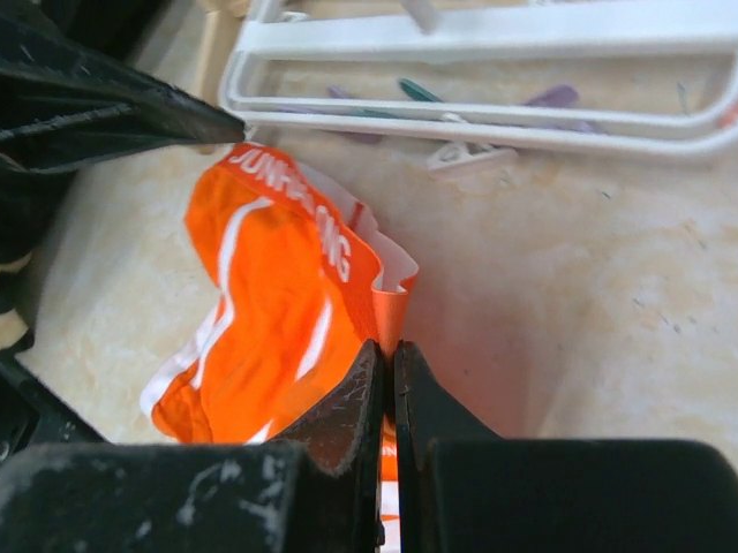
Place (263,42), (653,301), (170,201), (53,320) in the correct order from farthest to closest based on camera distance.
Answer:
(53,320)
(170,201)
(263,42)
(653,301)

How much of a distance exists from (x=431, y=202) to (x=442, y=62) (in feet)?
0.28

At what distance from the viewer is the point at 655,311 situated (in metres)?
0.23

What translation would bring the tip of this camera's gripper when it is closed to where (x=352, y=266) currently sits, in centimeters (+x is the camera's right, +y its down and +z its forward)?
(-1.4, -2.5, 3.6)

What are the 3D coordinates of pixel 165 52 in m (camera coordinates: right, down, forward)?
(-0.194, -0.215, 0.493)

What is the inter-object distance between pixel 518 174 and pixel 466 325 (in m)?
0.09

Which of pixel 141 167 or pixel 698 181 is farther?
pixel 141 167

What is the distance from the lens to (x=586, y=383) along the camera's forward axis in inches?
9.22

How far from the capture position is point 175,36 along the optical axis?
0.49 metres

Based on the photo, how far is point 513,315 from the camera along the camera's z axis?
0.26m

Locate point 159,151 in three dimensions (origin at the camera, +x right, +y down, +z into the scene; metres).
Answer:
(-0.182, -0.110, 0.452)

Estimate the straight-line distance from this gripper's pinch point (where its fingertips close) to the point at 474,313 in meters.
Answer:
0.13

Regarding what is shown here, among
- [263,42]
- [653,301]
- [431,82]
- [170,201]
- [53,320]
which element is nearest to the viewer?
[653,301]

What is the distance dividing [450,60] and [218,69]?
218 millimetres

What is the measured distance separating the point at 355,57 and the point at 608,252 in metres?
0.21

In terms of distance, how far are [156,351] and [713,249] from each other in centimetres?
36.6

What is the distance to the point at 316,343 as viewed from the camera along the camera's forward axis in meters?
0.28

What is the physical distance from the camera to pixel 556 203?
26.6cm

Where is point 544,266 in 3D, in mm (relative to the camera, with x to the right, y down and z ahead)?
(94, -5, 259)

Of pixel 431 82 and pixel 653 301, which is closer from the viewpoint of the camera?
pixel 653 301

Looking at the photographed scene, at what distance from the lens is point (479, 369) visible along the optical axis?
0.26m

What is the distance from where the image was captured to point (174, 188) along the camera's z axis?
42.8 centimetres

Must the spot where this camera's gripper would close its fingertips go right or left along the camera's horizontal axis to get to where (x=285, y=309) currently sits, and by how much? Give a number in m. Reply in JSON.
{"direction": "left", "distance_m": 0.056}

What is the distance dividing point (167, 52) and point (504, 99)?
1.149 feet

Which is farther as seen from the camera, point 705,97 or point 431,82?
point 431,82

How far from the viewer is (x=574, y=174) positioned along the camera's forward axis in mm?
265

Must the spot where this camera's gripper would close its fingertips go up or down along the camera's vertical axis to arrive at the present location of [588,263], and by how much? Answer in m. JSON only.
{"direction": "up", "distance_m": 0.028}
